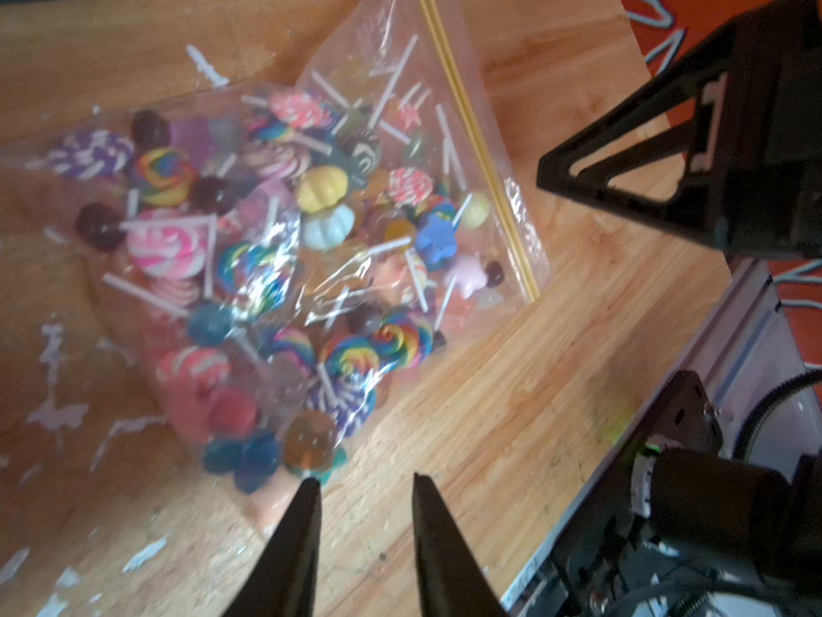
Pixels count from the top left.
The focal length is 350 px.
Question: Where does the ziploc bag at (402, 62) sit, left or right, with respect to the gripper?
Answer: right

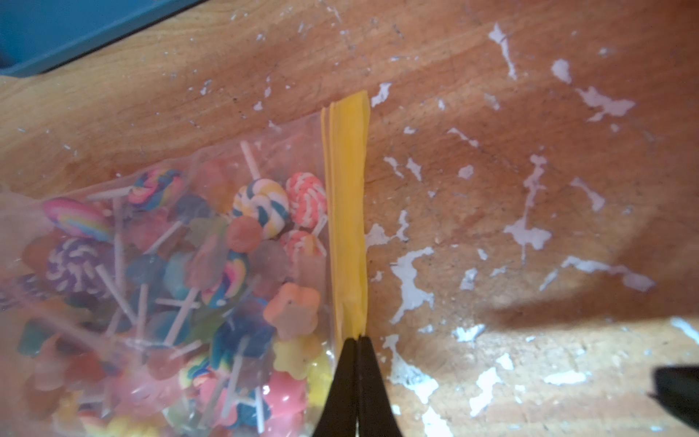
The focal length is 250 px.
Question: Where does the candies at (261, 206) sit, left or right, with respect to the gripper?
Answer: left

